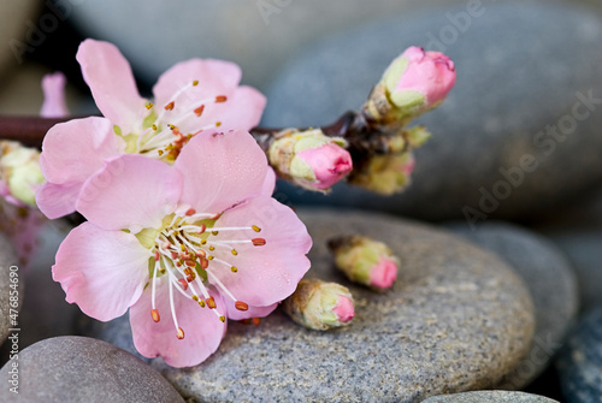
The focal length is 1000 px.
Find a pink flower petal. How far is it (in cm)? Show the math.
Position in the image: (206, 96)
Edges: (153, 88), (264, 107)
Size in pixels = √((264 − 153)² + (107 − 88)²) = 113 px
Actual size ≈ 1.6 cm
Depth = focal length × actual size ÷ size in pixels = 1000 × 1.6 ÷ 113 = 14.2 cm
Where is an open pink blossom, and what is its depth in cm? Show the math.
Position in the image: (183, 246)
Edges: (63, 286), (291, 212)
Size in pixels = √((291 − 63)² + (286 − 212)²) = 240 px
Actual size ≈ 3.1 cm
Depth = focal length × actual size ÷ size in pixels = 1000 × 3.1 ÷ 240 = 12.9 cm
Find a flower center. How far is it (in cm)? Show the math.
Position in the image: (195, 260)
Edges: (176, 335), (216, 214)
Size in pixels = √((216 − 176)² + (335 − 214)²) = 127 px
Actual size ≈ 1.7 cm
Depth = focal length × actual size ÷ size in pixels = 1000 × 1.7 ÷ 127 = 13.4 cm
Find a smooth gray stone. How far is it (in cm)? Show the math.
Position in the image: (541, 288)
Edges: (513, 225), (549, 363)
Size in pixels = √((549 − 513)² + (363 − 225)²) = 143 px
Actual size ≈ 2.6 cm
Depth = focal length × actual size ÷ size in pixels = 1000 × 2.6 ÷ 143 = 18.2 cm
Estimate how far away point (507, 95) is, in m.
0.199
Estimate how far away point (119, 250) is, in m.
0.128
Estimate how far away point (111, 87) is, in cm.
13.8
